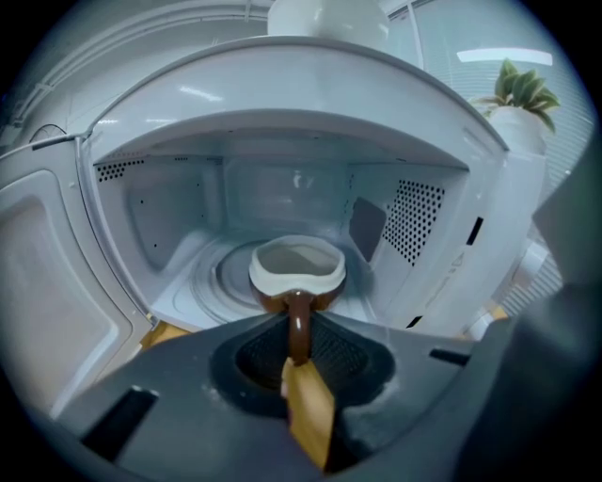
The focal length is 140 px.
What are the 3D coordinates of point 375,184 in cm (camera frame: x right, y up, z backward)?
(10.4, 7.6, -17.0)

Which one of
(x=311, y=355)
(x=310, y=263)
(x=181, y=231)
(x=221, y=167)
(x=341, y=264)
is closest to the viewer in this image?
(x=311, y=355)

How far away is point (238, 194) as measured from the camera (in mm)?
310

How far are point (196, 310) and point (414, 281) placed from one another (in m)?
0.230

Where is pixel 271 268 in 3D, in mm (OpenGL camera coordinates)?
(-28, -29, -140)

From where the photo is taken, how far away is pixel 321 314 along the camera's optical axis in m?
0.093

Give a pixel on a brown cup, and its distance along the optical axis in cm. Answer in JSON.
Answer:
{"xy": [295, 267], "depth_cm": 14.9}

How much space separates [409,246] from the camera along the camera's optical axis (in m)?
0.105

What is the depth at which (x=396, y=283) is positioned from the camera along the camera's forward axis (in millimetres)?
114

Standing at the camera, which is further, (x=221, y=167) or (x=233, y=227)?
(x=233, y=227)

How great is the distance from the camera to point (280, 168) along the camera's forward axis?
28.3 centimetres

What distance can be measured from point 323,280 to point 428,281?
0.084 metres

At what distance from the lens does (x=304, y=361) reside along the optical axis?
89mm

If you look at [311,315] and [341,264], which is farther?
[341,264]

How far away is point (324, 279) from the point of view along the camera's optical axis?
0.117 meters

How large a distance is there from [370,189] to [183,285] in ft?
0.995

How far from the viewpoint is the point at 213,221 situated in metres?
0.296

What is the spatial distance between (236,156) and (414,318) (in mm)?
391
